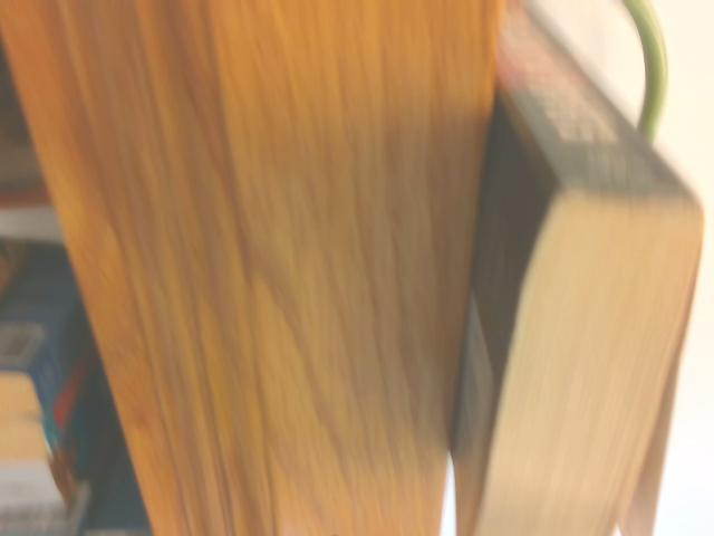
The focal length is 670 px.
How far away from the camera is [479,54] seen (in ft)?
0.456

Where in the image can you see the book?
(580, 324)
